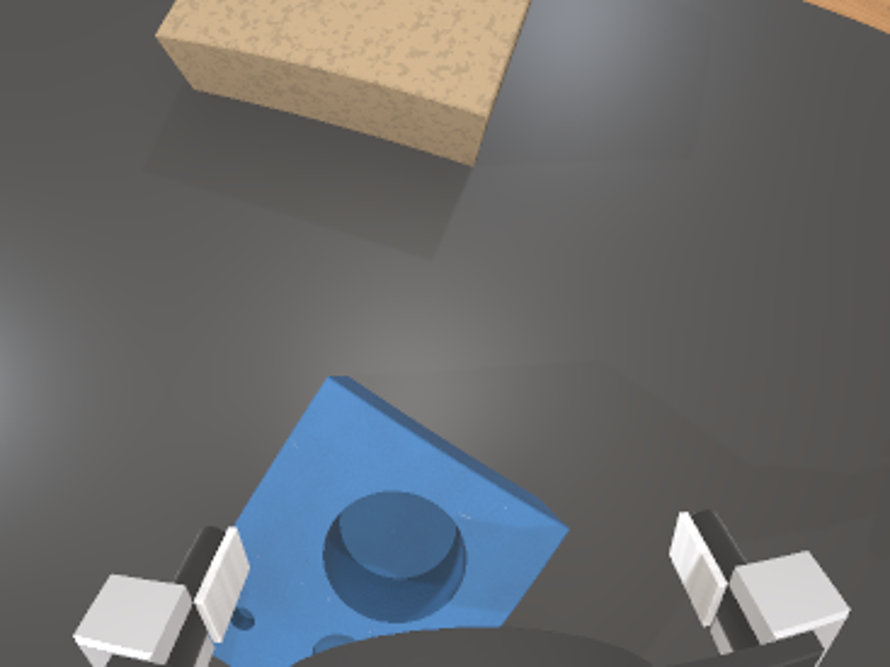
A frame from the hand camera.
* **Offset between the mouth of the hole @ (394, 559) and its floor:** 36 mm
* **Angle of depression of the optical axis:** 85°
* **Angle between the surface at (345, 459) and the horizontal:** 0°
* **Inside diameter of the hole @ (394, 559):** 39 mm
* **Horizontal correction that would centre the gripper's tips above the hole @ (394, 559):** 18 mm
